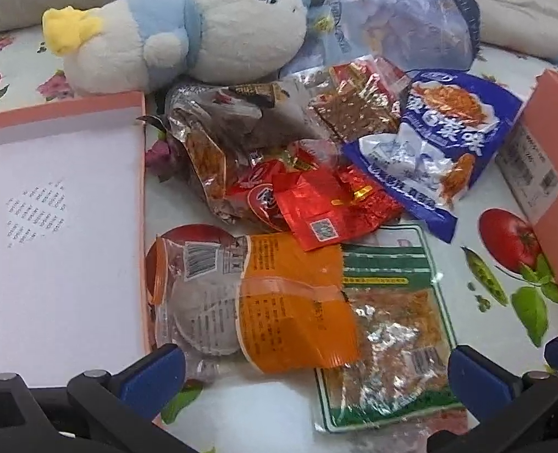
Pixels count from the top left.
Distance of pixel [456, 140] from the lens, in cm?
Estimated at 33.0 centimeters.
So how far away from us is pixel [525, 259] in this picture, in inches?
11.9 inches, roughly.
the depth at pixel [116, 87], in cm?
Pixel [116, 87] sits about 30.3 centimeters away.
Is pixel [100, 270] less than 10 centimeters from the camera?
no
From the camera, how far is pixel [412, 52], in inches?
Approximately 16.1 inches.
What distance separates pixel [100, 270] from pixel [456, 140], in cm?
I get 29.9 centimeters.
